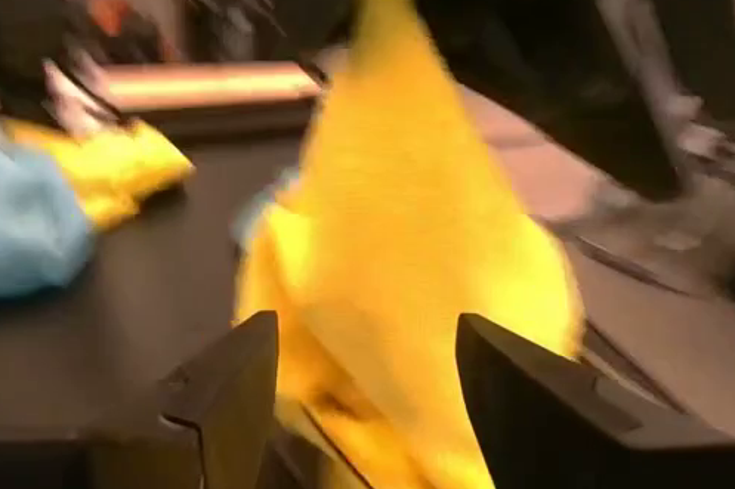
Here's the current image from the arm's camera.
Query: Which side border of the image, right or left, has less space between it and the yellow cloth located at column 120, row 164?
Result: Left.
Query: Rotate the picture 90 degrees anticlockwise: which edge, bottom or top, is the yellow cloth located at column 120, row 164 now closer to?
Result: Bottom.
